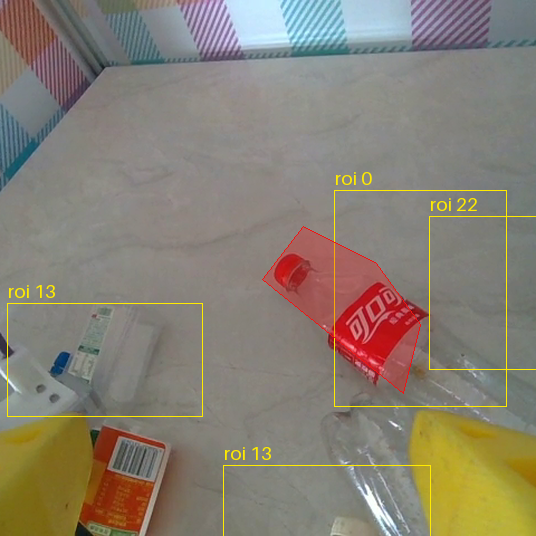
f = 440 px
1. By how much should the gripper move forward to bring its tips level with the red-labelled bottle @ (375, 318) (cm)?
19.4
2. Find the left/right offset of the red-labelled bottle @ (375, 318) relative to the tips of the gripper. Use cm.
right 9.2
